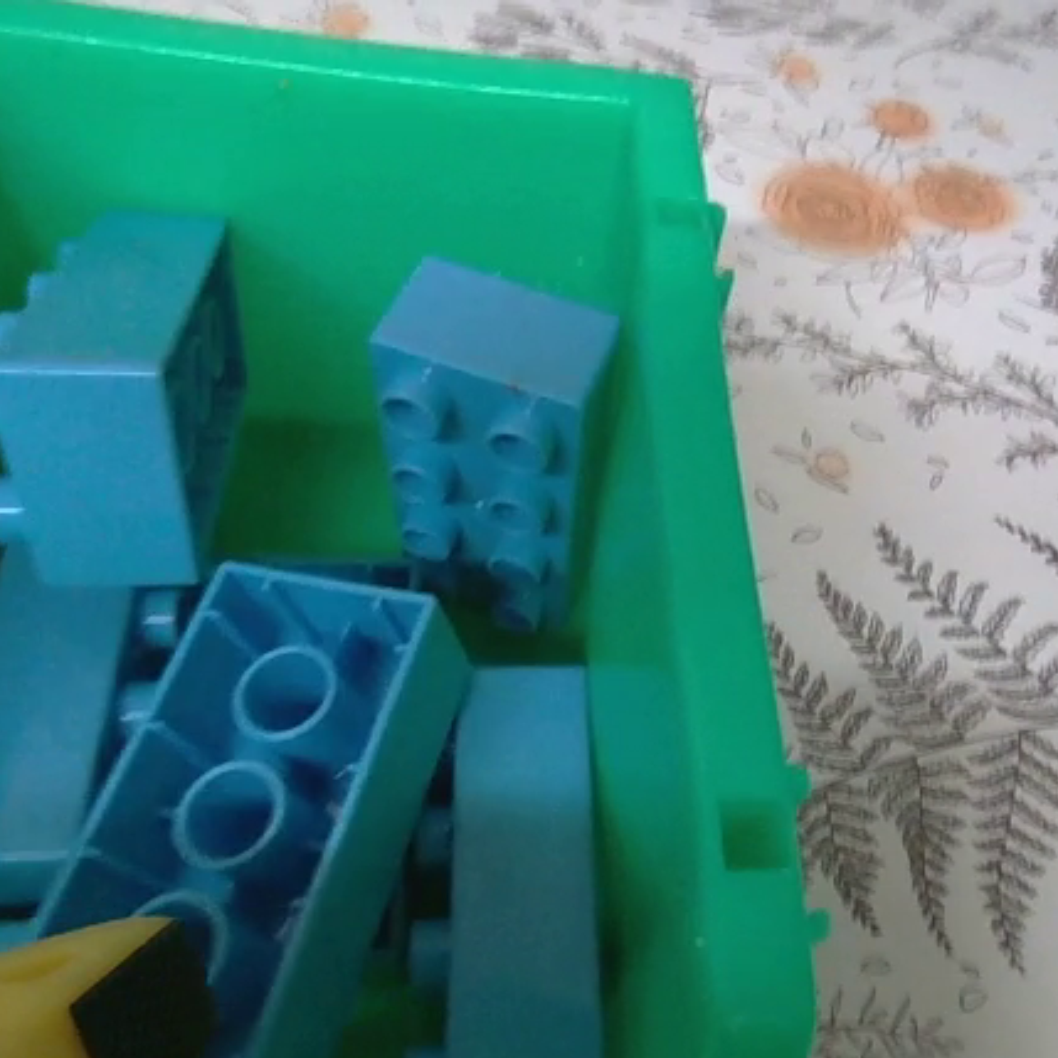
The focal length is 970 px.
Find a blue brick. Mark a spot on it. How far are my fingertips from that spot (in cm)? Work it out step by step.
Where the fingertips would meet: at (678, 958), depth ≈ 9.3 cm
Blue brick: at (492, 363), depth ≈ 13.1 cm
Ahead = object depth - fingertip depth = 13.1 - 9.3 = 3.8 cm
Right of the fingertips ≈ -2.5 cm
Down from the fingertips ≈ -6.7 cm
Straight-line distance = √(ahead² + right² + down²) = √(3.8² + (-2.5)² + (-6.7)²) = 8.1 cm
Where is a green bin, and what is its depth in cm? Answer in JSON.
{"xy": [25, 117], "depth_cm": 14.2}
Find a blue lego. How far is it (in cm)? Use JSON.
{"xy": [107, 388], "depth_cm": 11.7}
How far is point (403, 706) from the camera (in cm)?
12.2
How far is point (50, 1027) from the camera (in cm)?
7.0
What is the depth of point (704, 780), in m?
0.092
